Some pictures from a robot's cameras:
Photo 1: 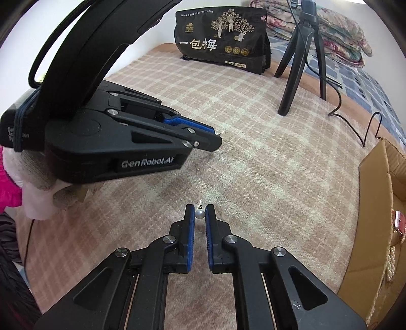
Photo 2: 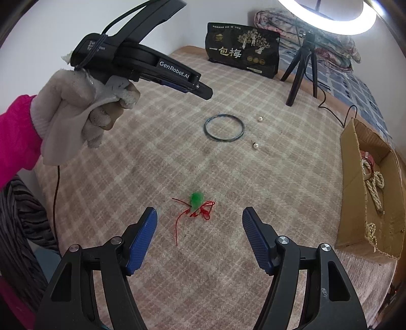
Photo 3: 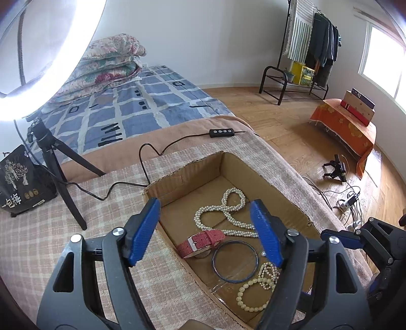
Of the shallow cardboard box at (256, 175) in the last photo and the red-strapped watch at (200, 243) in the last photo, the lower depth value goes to the red-strapped watch.
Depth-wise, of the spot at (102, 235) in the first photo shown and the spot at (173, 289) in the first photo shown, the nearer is the spot at (173, 289) in the first photo shown.
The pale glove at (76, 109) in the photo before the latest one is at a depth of one hundred four millimetres.
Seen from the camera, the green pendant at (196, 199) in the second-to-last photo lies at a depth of one hundred ninety millimetres.
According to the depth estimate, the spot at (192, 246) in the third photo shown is one hundred sixty-three millimetres from the camera.
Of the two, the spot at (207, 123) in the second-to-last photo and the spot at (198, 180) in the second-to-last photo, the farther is the spot at (207, 123) in the second-to-last photo.
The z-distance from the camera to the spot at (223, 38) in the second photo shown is three hundred forty-six millimetres.
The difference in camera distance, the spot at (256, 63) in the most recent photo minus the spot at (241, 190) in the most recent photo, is one thousand two hundred ninety-three millimetres.
